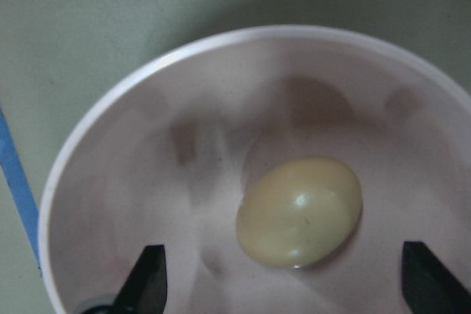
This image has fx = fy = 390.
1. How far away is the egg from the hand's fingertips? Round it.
0.02 meters.
